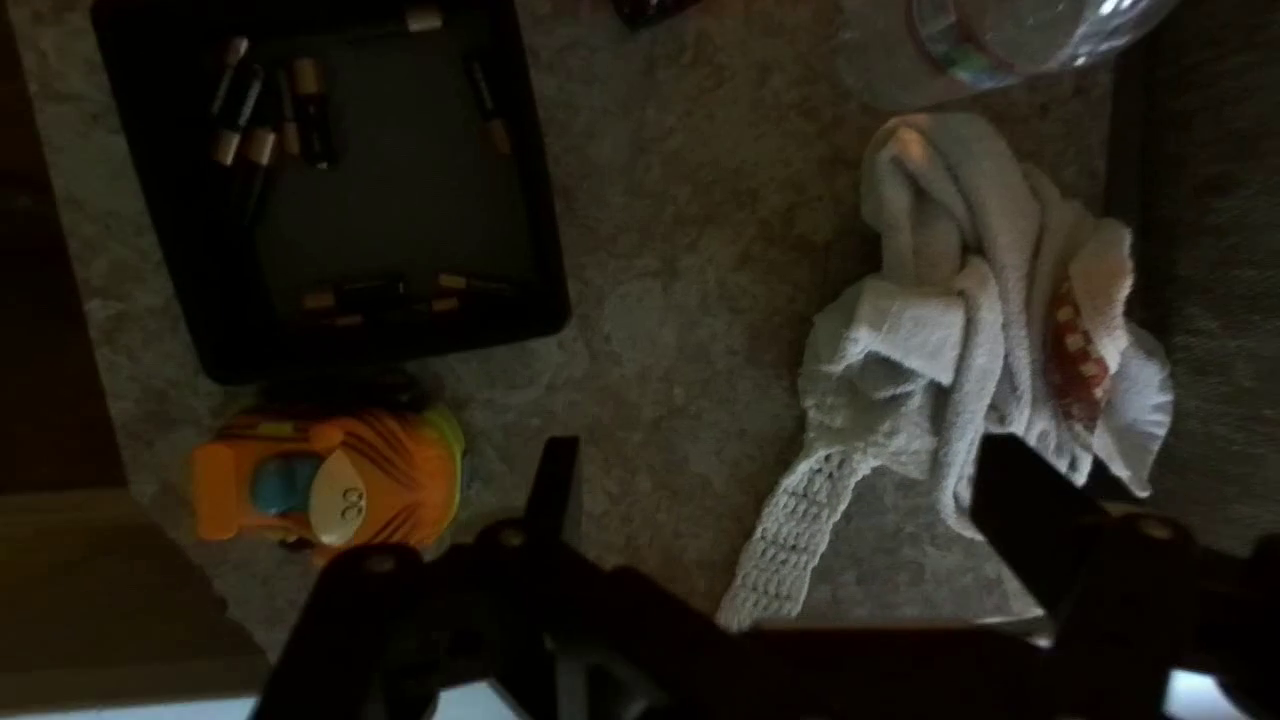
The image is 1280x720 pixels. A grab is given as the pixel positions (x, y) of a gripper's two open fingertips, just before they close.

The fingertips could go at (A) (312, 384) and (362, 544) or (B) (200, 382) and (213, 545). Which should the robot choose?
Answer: A

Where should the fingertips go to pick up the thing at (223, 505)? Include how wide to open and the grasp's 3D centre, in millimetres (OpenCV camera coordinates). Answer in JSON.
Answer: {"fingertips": [[320, 392], [346, 552]], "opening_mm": 86, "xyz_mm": [-155, 55, 366]}

